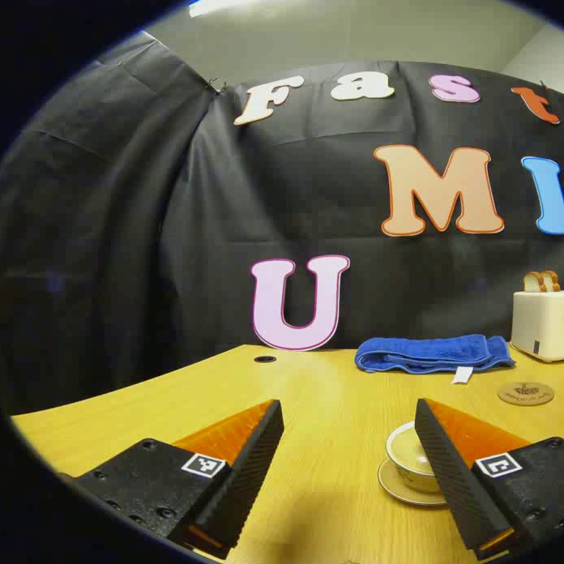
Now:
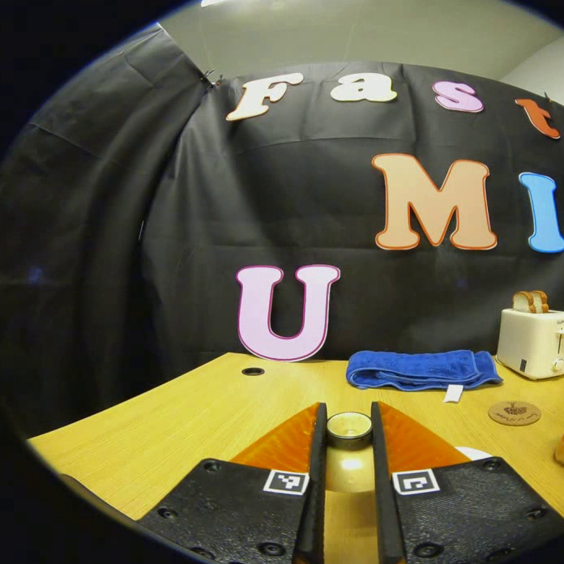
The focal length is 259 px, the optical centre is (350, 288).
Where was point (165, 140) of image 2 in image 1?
[177, 146]
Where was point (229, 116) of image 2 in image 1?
[236, 120]
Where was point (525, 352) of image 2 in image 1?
[538, 333]
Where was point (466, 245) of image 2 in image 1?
[472, 230]
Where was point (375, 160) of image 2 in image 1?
[377, 151]
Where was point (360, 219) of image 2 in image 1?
[366, 209]
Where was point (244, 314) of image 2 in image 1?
[258, 306]
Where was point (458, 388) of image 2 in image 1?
[467, 370]
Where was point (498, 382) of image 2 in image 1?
[510, 364]
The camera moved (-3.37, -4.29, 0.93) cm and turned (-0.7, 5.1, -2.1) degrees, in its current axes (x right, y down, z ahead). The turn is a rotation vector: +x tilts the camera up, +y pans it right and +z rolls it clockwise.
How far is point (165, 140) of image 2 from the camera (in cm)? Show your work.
Same point in image 1: (177, 146)
Lens distortion: too large to triangulate
Depth by eye ≈ 55.5 cm
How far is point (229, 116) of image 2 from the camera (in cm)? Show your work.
Same point in image 1: (236, 120)
Lens distortion: too large to triangulate
Depth by eye ≈ 71.5 cm
